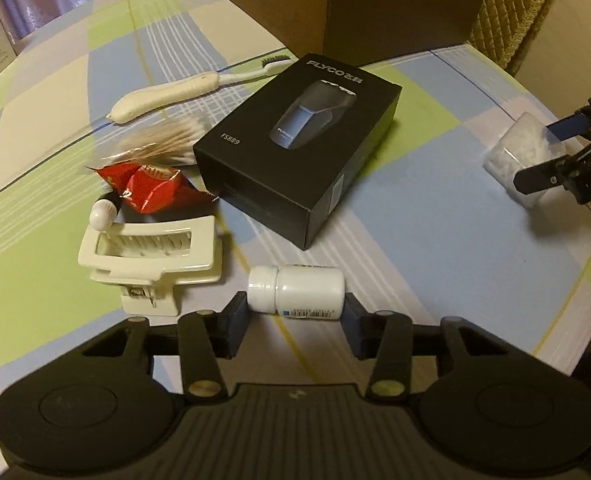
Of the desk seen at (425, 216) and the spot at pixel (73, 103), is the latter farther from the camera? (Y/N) Y
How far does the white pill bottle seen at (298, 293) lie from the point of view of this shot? 14.4 cm
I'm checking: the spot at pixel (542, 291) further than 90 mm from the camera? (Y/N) Y
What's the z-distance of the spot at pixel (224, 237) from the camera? 19.0 cm
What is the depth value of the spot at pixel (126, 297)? 16.1 cm
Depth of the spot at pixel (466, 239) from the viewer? 19.3 cm
